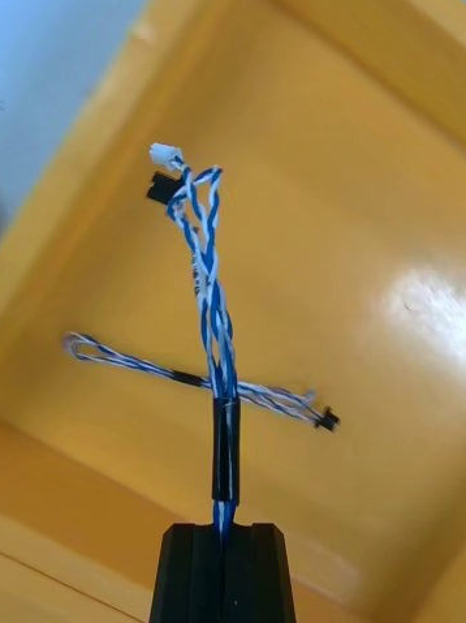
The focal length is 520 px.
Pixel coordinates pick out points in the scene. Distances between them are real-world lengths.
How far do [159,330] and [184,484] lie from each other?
9.2 centimetres

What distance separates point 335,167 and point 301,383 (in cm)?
12.3

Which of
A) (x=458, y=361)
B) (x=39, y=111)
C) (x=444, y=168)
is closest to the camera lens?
(x=39, y=111)

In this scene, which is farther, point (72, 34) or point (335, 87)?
point (335, 87)

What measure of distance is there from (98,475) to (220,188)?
0.174 metres

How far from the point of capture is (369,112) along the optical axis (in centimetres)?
27.7

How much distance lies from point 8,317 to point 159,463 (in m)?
0.125

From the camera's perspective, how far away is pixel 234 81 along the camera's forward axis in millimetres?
265

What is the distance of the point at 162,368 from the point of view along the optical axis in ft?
0.936

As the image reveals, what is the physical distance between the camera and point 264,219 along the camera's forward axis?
280 millimetres

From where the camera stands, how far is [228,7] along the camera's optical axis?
25.6cm

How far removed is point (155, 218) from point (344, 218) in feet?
0.342

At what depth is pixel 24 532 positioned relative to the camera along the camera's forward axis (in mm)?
227

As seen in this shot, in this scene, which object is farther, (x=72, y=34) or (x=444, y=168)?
(x=444, y=168)

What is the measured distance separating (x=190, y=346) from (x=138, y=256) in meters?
0.057

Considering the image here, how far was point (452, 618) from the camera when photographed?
319mm

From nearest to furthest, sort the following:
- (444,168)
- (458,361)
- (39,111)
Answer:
1. (39,111)
2. (444,168)
3. (458,361)

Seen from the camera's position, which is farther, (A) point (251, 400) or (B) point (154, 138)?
(A) point (251, 400)

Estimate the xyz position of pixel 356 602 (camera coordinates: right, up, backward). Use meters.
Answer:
(0.078, -0.184, -0.332)

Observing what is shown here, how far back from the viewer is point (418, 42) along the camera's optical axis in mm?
231

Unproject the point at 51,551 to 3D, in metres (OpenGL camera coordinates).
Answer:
(-0.081, -0.107, -0.230)

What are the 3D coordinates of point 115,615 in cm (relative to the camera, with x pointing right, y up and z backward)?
(-5.4, -13.9, -23.9)

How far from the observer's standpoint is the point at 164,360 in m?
0.286
